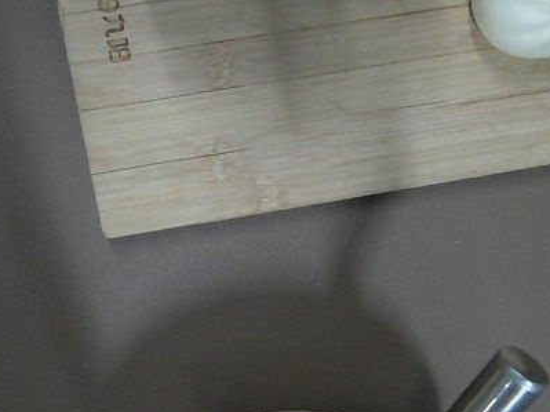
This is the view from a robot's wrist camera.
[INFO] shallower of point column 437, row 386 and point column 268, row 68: Point column 268, row 68.
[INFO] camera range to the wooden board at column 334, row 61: 31.0 centimeters.
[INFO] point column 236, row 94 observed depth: 30.5 centimeters.
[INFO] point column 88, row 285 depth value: 32.8 centimeters.
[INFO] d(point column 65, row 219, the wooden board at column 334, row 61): 15.6 centimeters.
